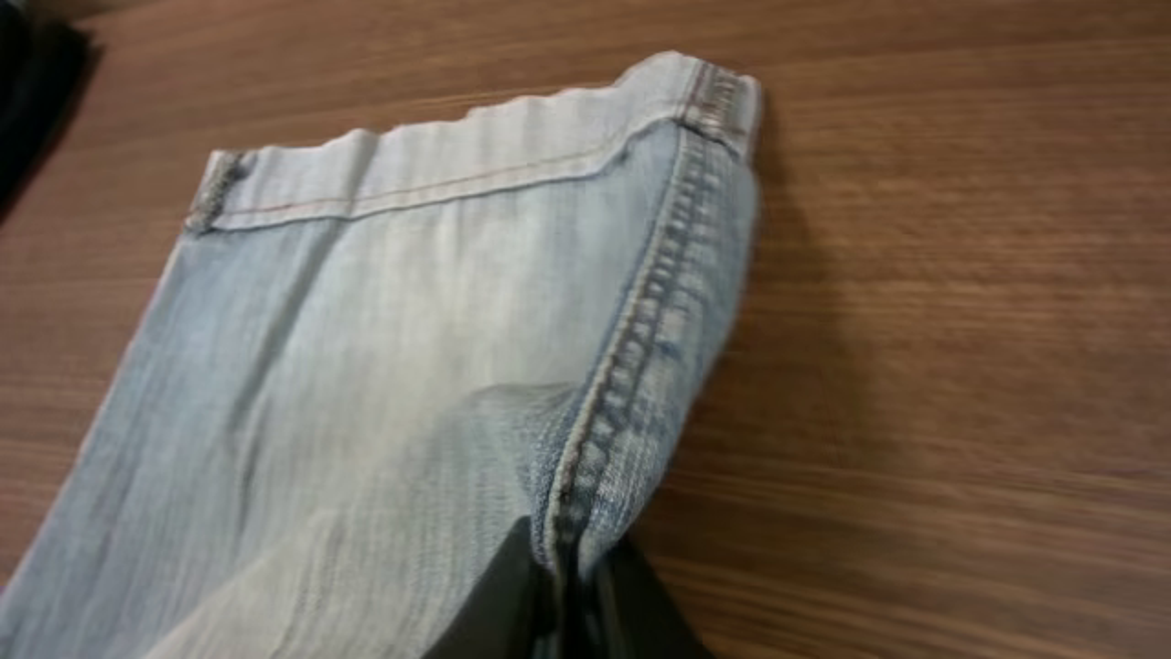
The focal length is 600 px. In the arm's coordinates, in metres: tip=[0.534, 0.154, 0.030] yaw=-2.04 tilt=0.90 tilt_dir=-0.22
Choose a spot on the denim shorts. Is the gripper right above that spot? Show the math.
Denim shorts: at (425, 346)
Going straight down, the gripper lands at: (631, 559)
Error right in the image ≈ -0.056 m
Error up in the image ≈ 0.055 m
Image right, in the arm's axes = (cos(yaw), sin(yaw)) = (cos(-2.04), sin(-2.04)) = (-0.452, -0.892)
Image up, in the arm's axes = (-sin(yaw), cos(yaw)) = (0.892, -0.452)
Move = error right × image right + error up × image up = -0.056 × (-0.452, -0.892) + 0.055 × (0.892, -0.452) = (0.074, 0.025) m
New position = tip + move = (0.534, 0.154) + (0.074, 0.025) = (0.608, 0.179) m
Distance to move = √(0.074² + 0.025²) = 0.078 m
Lined up (within 0.02 m)? 0.078 ≥ 0.02, so no
